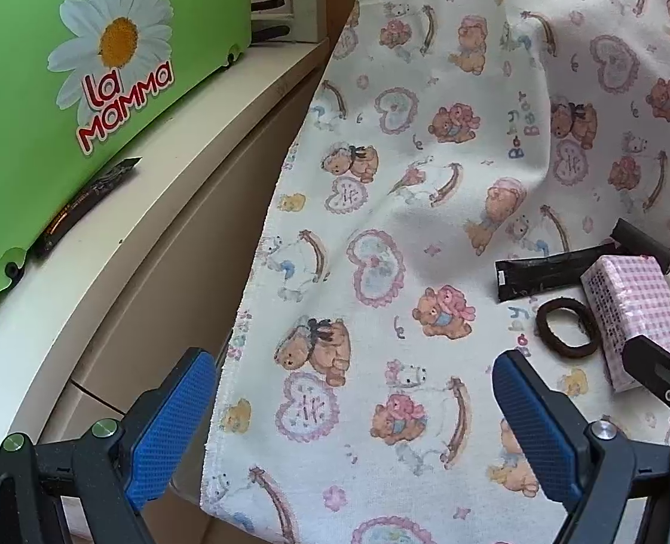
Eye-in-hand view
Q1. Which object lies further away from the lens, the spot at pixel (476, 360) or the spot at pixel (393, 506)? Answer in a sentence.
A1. My answer is the spot at pixel (476, 360).

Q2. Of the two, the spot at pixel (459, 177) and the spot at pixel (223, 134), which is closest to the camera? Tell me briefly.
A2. The spot at pixel (459, 177), I think.

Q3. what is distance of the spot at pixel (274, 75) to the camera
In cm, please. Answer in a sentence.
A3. I'd say 31.1 centimetres.

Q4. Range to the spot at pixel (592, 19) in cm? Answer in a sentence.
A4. I'd say 13.5 centimetres.

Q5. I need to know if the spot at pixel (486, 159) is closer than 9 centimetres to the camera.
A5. no

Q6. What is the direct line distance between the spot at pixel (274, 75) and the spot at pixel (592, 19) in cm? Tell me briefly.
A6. 27.6 centimetres

